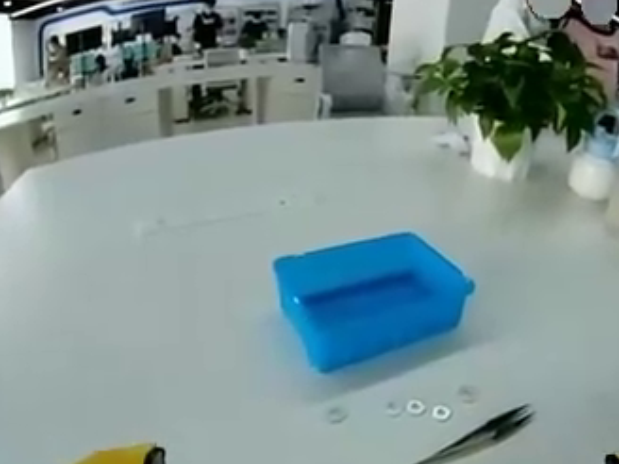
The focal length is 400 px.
By my estimate, the spot at pixel (267, 447) is 10.7 inches from the camera.
The spot at pixel (234, 240) appears at a camera distance of 21.7 inches.
From the viewpoint of this photo, the spot at pixel (93, 82) is 168.6 inches away.
The distance between the camera and the spot at pixel (165, 348) comes out to 14.6 inches.
